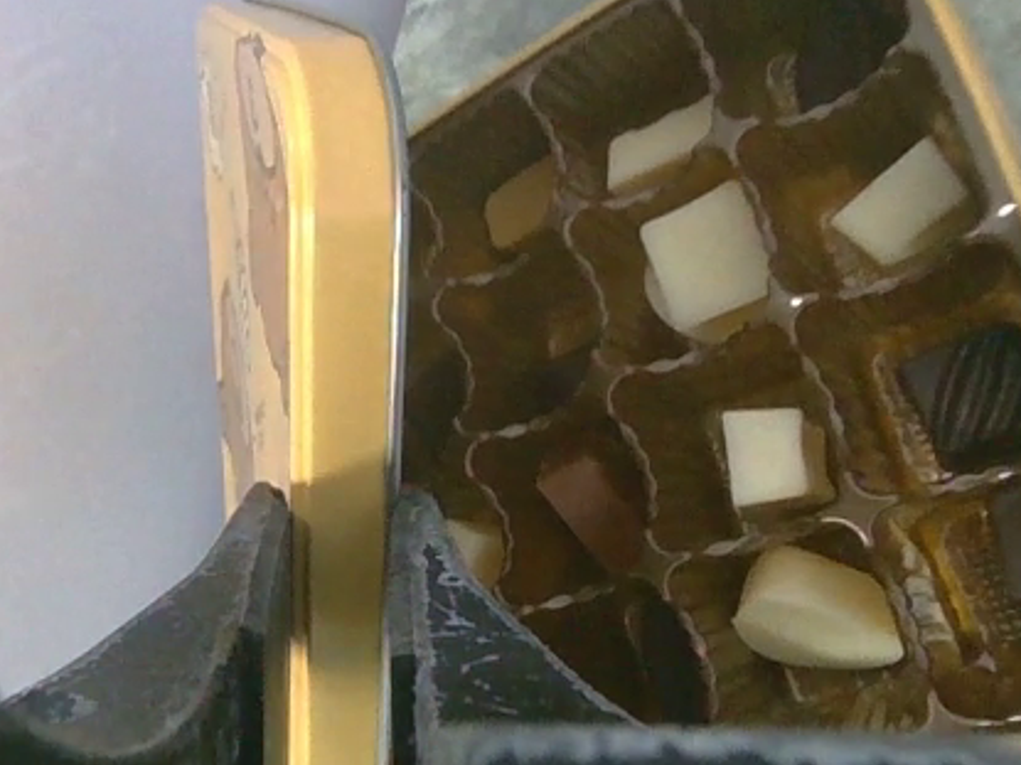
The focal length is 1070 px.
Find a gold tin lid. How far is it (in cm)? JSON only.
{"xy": [298, 87], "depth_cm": 12.4}
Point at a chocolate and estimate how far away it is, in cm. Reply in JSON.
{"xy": [980, 389], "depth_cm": 21.4}
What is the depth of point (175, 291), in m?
0.376
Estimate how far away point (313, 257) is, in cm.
12.5
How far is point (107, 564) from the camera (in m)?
0.384
